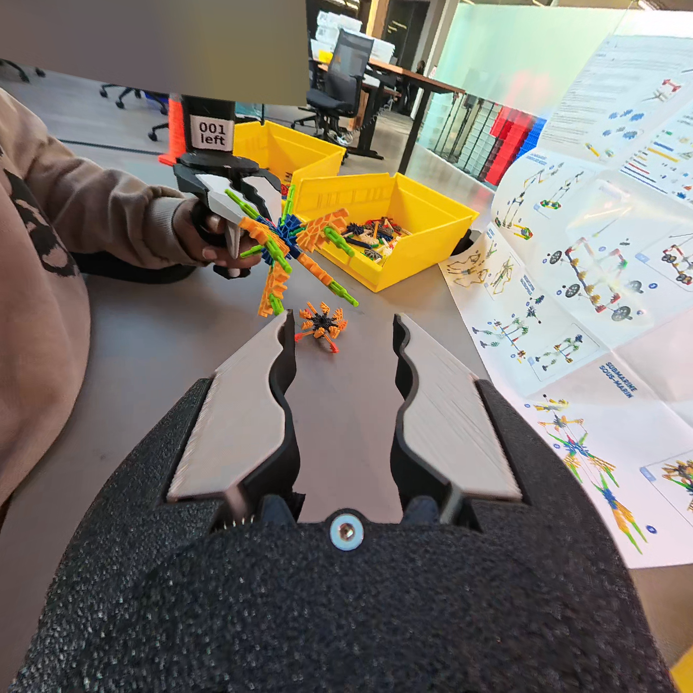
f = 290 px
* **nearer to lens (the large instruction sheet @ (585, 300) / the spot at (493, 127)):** large instruction sheet @ (585, 300)
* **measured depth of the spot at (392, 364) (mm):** 375
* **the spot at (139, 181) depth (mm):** 366
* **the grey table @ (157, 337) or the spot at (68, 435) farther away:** grey table @ (157, 337)
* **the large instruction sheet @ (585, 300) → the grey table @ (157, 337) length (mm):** 506
